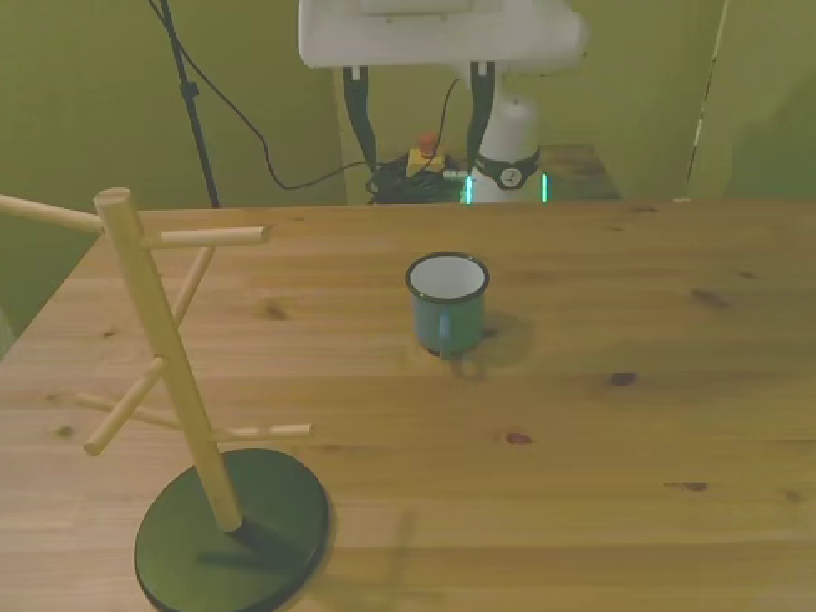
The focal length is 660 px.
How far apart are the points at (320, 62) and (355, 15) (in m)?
0.047
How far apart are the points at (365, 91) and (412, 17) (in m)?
0.072
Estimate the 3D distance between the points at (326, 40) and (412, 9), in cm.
7.4
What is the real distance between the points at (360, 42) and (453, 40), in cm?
7.7
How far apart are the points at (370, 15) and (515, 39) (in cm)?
12.0
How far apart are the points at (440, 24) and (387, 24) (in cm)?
4.4
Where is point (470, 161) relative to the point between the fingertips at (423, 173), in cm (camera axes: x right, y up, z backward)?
4.1, 0.9, 1.5
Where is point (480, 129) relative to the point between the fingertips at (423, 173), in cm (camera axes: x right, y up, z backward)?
4.9, 3.5, 2.5
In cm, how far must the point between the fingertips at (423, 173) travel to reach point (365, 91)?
9.1
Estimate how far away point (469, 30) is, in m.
0.537
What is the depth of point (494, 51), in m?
0.542
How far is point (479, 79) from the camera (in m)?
0.557
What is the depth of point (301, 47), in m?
0.539
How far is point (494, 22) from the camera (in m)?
0.534
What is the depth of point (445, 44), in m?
0.540
